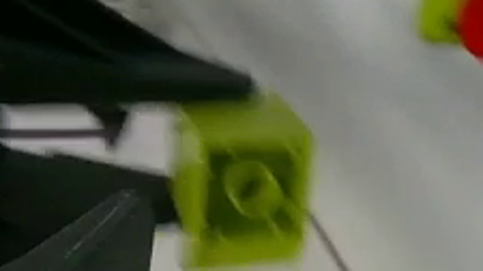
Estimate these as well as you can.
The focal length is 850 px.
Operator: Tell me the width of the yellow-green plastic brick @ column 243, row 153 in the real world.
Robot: The yellow-green plastic brick @ column 243, row 153: about 3.7cm.
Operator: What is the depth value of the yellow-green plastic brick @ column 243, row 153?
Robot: Close to 22.3cm.
